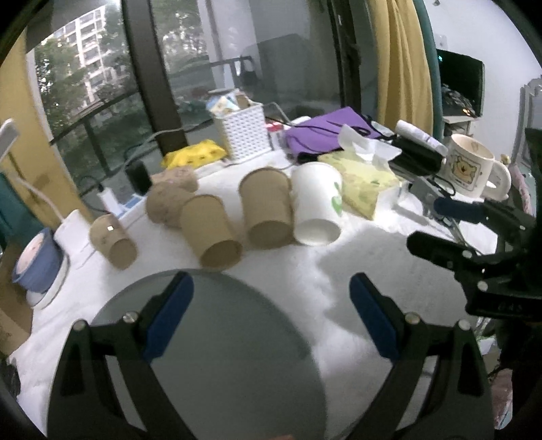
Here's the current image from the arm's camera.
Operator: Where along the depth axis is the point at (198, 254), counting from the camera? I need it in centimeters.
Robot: 21.5
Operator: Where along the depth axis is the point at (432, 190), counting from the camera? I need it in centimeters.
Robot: 19.7
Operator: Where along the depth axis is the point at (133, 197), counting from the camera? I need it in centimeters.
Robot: 38.6
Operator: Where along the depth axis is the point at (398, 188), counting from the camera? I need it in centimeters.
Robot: 23.6
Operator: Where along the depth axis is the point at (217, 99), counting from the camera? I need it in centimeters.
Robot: 39.1
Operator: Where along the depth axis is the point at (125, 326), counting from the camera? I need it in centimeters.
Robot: 6.3
